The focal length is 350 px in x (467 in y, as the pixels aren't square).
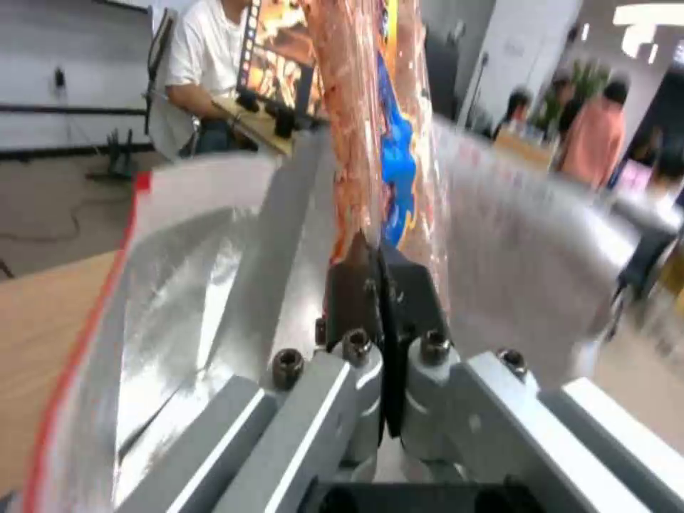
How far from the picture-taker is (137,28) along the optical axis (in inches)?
98.88

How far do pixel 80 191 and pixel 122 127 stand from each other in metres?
0.587

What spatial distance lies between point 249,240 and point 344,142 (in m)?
0.150

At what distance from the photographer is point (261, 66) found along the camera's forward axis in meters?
1.165

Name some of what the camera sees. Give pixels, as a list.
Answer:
- tray [185, 299]

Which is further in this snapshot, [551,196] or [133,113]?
[133,113]

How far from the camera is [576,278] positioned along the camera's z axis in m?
0.235

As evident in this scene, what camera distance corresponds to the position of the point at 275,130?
54.44 inches

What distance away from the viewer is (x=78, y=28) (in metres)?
2.249

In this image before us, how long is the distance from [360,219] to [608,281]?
18.7 centimetres

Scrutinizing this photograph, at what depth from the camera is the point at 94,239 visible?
1.937m

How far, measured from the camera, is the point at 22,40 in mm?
2067

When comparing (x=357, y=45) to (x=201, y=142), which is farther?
(x=201, y=142)

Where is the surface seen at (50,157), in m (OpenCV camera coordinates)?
(-2.001, -0.520, 2.359)

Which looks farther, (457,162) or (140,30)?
(140,30)

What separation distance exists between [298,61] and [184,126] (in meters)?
0.798

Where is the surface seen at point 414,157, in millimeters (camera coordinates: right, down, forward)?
(36, -38, 174)

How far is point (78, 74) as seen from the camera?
91.97 inches
